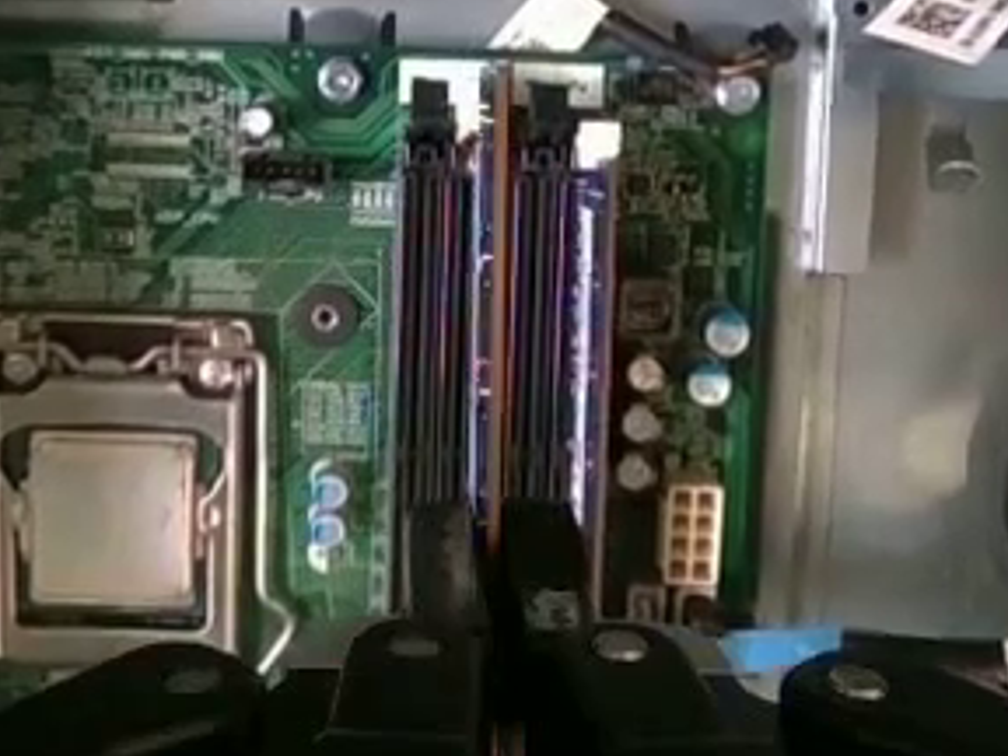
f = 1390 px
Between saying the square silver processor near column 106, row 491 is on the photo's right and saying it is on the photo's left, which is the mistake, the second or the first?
The first

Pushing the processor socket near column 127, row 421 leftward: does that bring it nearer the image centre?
No

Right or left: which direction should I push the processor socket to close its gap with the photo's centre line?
Right

